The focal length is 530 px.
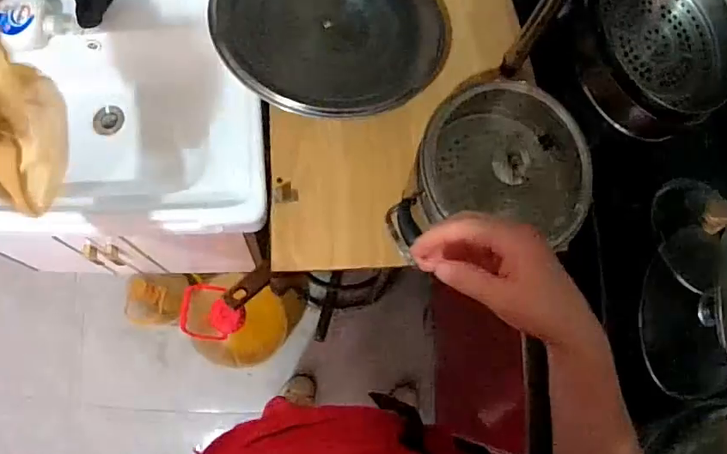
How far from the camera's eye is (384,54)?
701 millimetres

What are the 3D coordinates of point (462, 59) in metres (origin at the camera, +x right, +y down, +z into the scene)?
(0.173, -0.267, 0.839)

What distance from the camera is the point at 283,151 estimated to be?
0.738 m

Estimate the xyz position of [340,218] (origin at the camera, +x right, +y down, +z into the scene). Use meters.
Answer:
(-0.032, -0.012, 0.729)

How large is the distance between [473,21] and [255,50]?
40.0 centimetres

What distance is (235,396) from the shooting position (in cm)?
133.2

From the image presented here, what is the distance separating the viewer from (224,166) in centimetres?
72.2

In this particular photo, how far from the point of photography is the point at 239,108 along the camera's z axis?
714mm

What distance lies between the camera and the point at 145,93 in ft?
3.001

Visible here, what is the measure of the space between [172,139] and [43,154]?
0.524 meters

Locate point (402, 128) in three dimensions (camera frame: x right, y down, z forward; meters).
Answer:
(0.061, -0.145, 0.790)

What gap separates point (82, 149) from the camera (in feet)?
2.899

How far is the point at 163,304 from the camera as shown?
1.107 metres

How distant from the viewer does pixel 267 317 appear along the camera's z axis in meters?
1.237
